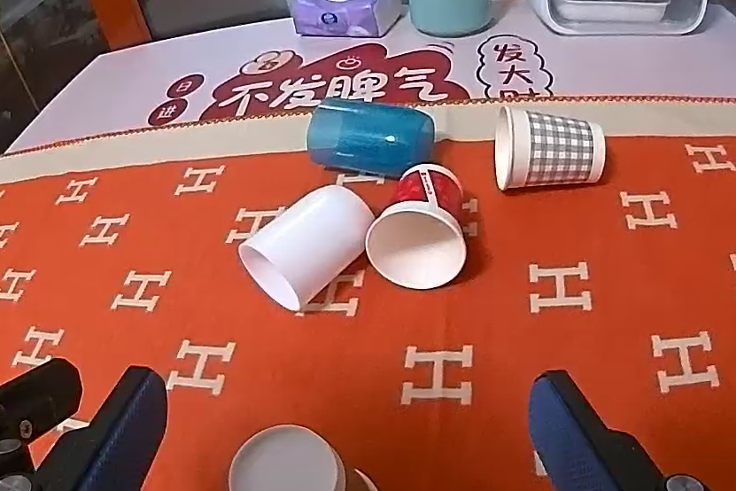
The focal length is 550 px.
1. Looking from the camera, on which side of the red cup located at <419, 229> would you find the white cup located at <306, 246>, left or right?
left
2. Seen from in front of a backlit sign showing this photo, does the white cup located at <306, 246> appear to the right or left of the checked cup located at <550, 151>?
left
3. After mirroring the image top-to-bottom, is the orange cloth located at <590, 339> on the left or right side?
right
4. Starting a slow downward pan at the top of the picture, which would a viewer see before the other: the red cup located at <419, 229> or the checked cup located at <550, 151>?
the checked cup
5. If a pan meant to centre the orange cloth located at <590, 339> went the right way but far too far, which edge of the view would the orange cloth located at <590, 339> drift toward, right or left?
left
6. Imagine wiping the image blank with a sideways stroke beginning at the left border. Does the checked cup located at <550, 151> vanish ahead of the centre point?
no
